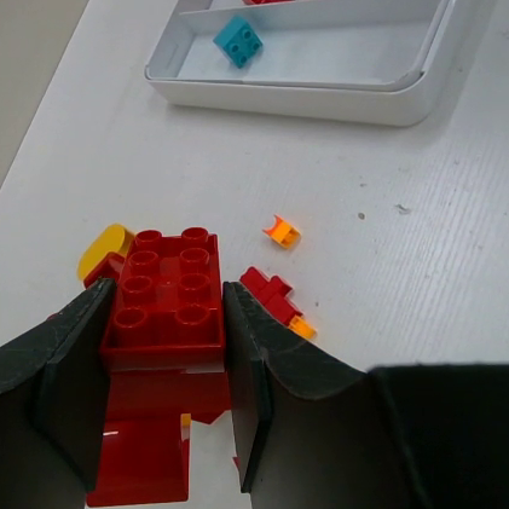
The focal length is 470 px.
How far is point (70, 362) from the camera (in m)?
0.089
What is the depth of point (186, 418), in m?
0.149
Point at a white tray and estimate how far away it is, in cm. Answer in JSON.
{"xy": [304, 102], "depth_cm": 36.7}
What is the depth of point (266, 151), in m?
0.403
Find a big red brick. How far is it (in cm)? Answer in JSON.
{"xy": [165, 293], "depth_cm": 13.5}
